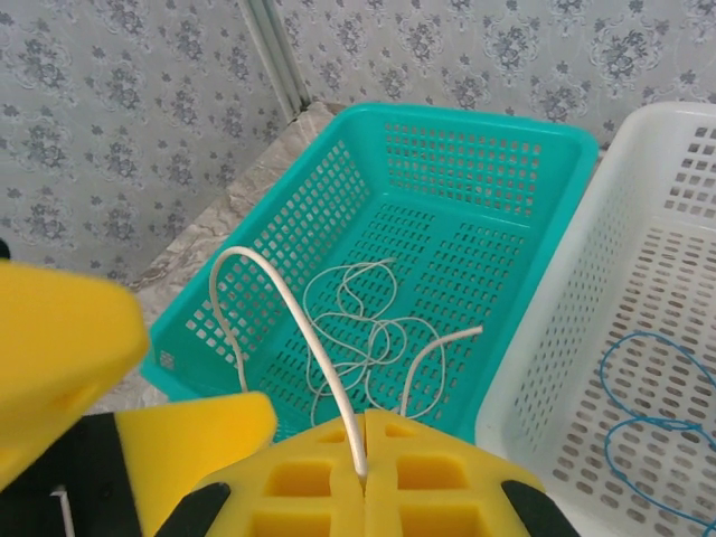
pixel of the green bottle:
No green bottle in this image
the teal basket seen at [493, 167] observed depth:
43.0 cm
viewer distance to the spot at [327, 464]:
7.1 cm
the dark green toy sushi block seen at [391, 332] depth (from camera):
No dark green toy sushi block in view
